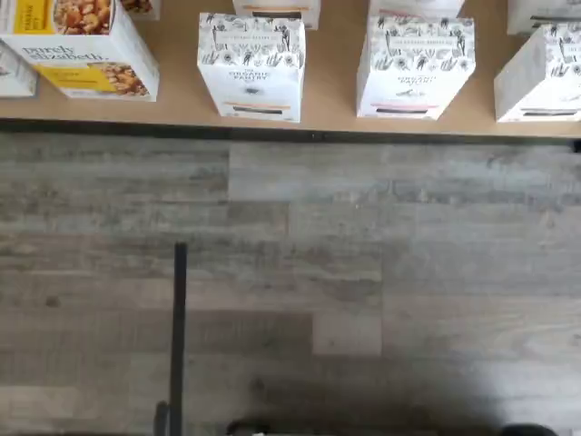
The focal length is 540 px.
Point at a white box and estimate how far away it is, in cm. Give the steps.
Location: (251, 58)
Opposite edges: (198, 64), (303, 71)
Size in the image = sqrt((303 - 198)**2 + (71 - 64)**2) = 105 px
Real size ~ 12.2 cm
Depth = focal length * real size / size in the image = 540 * 12.2 / 105 = 62.7 cm
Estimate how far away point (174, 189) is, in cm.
87.8
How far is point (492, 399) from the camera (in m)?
0.828
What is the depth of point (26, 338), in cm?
85.2
